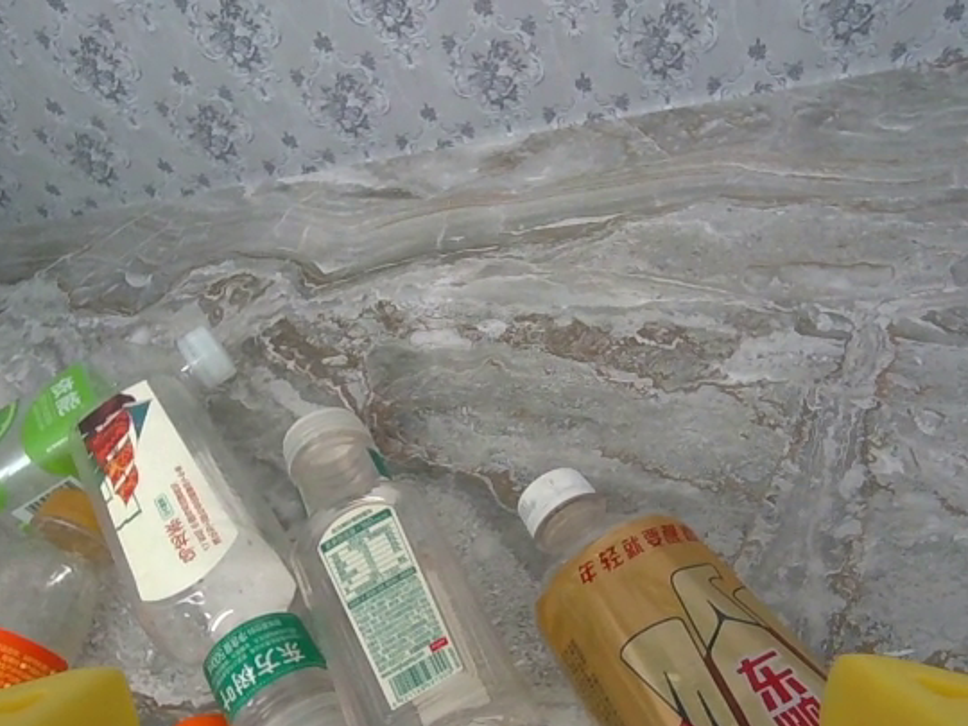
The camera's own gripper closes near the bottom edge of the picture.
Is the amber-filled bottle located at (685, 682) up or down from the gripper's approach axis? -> down
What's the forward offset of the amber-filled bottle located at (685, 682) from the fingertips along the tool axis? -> 3.0in
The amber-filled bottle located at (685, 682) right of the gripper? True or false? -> true
